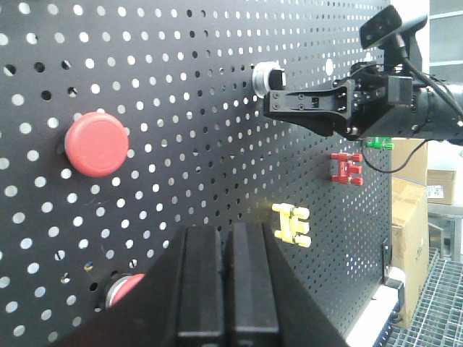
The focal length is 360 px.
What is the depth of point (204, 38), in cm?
29.7
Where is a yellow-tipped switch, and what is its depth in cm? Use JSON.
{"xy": [293, 231], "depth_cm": 37.6}
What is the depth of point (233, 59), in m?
0.328
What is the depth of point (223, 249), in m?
0.098
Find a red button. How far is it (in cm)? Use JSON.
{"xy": [97, 139], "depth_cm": 21.0}
